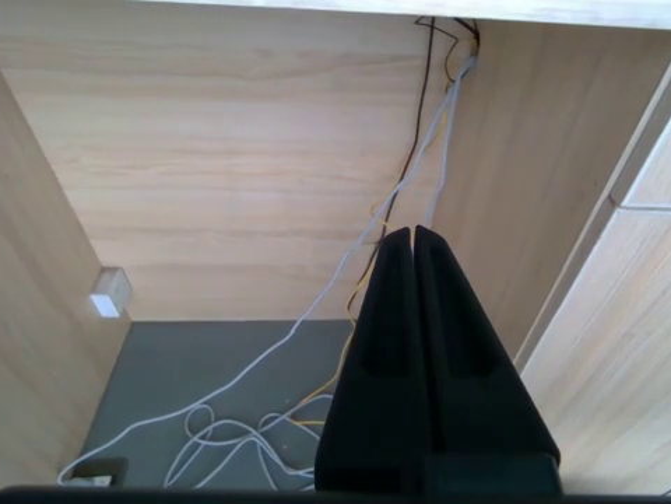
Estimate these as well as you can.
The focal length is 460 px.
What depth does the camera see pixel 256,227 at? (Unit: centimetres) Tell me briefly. Around 99.4 cm.
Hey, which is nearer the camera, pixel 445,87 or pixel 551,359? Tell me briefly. It's pixel 551,359.
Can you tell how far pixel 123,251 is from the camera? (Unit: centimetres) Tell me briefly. Approximately 104.9 cm.
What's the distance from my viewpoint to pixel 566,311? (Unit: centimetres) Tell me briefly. Pixel 566,311 sits about 42.6 cm away.
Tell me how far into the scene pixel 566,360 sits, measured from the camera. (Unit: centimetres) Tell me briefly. The camera is 48.7 cm from pixel 566,360.
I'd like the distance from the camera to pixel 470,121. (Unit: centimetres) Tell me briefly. Pixel 470,121 sits about 69.3 cm away.
